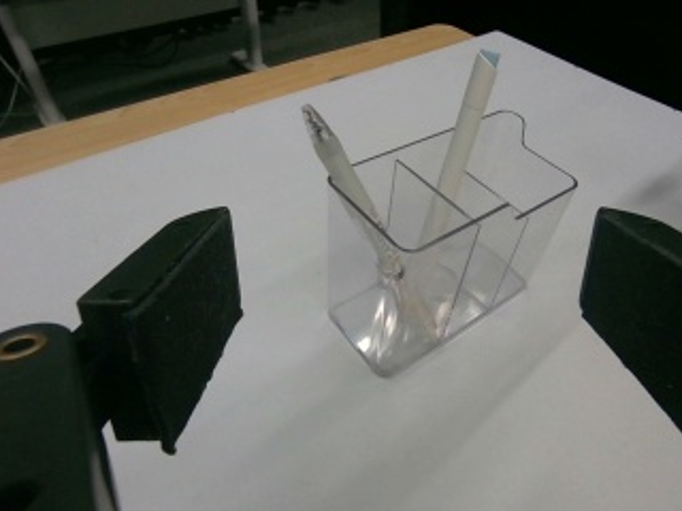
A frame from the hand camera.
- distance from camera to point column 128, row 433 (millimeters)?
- about 78 millimeters
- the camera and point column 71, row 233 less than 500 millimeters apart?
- yes
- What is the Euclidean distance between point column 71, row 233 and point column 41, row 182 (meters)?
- about 0.07 meters
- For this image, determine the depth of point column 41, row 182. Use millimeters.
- about 371 millimeters
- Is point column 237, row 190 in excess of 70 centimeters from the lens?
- no
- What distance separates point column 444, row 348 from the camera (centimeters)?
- about 27 centimeters
